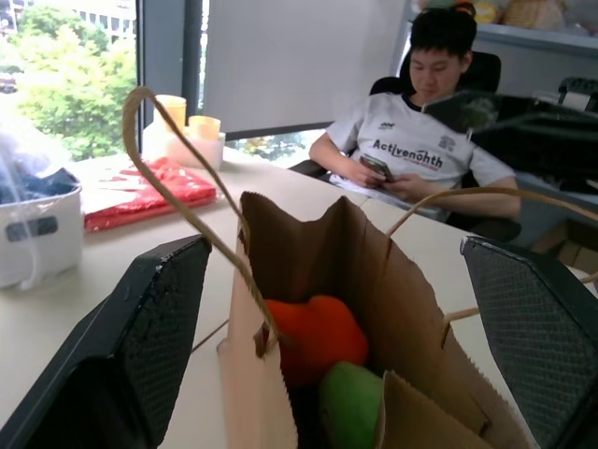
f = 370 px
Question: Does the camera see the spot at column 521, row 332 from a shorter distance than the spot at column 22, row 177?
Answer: Yes.

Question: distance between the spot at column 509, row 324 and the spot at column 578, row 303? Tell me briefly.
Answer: approx 17 millimeters

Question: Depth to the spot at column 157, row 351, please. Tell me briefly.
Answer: About 68 millimeters.

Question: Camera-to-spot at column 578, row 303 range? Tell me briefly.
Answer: Estimated at 64 millimeters.

